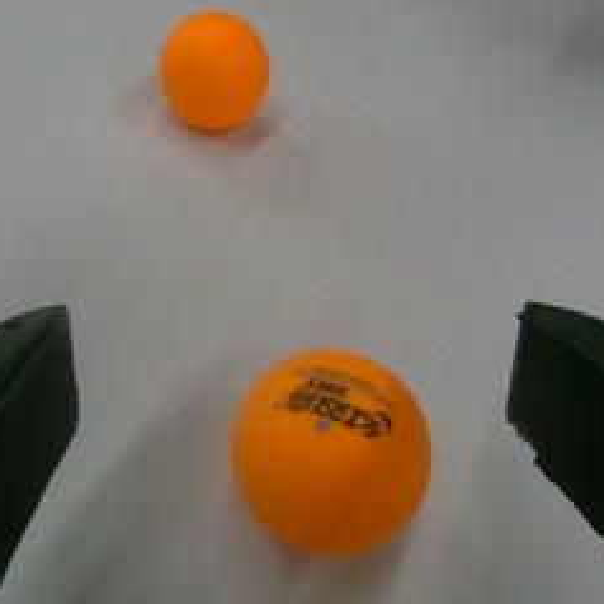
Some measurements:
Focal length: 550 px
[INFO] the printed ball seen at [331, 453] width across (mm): 37
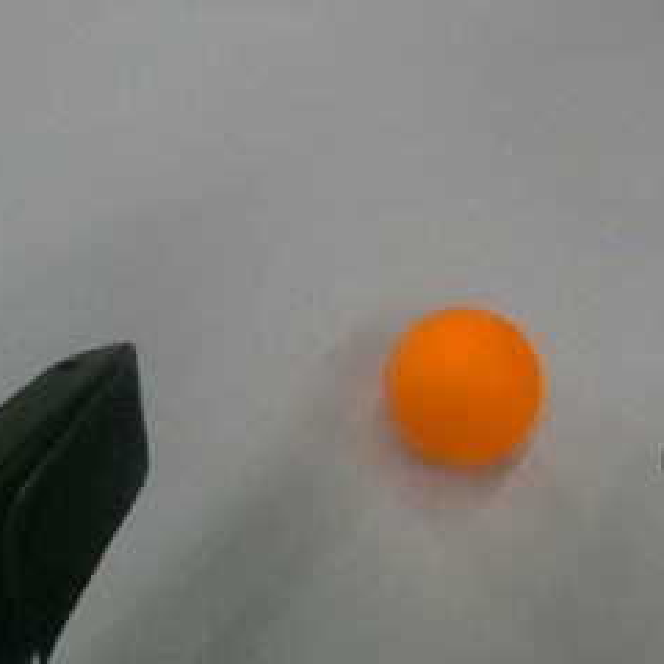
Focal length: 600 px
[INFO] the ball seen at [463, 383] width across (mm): 38
